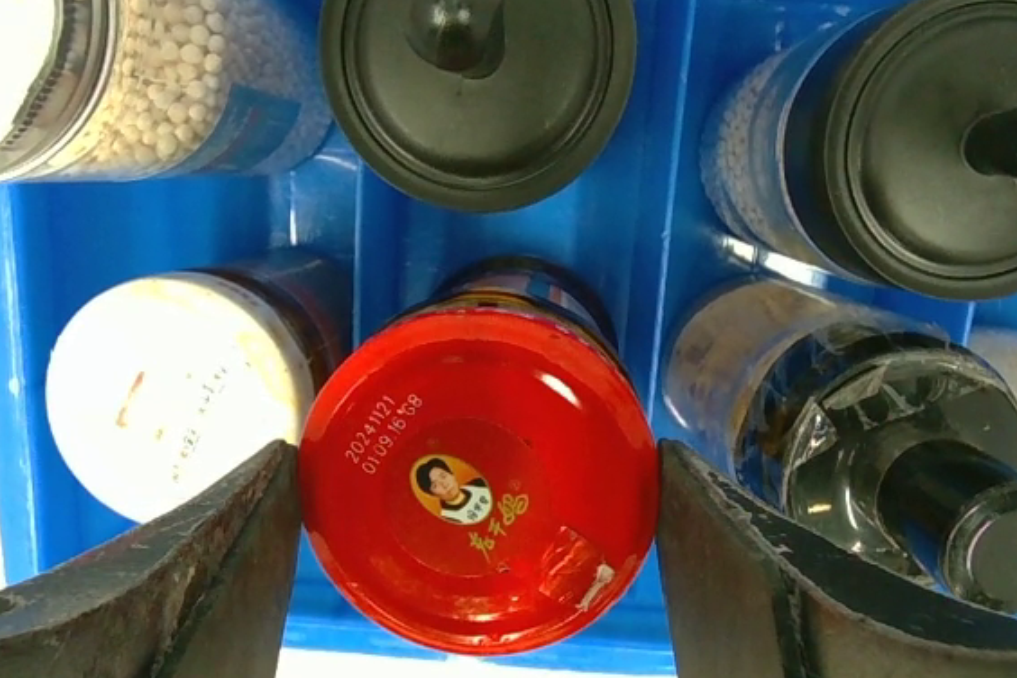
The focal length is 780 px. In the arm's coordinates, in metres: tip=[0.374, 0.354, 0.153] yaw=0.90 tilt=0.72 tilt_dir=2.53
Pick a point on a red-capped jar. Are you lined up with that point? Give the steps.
Red-capped jar: at (478, 449)
Where the gripper would land if lowered vertically: (482, 455)
Gap right in the picture ≈ 0.002 m
Gap up in the picture ≈ 0.008 m
Picture right, in the arm's axes = (cos(yaw), sin(yaw)) = (cos(0.90), sin(0.90)) = (0.622, 0.783)
Picture up, in the arm's axes = (-sin(yaw), cos(yaw)) = (-0.783, 0.622)
Move = gap right × picture right + gap up × picture up = 0.002 × (0.622, 0.783) + 0.008 × (-0.783, 0.622) = (-0.005, 0.007) m
Target = tip + move = (0.374, 0.354) + (-0.005, 0.007) = (0.369, 0.361) m
Distance to move = √((-0.005)² + 0.007²) = 0.009 m
Lined up (within 0.02 m)? 0.009 < 0.02, so yes
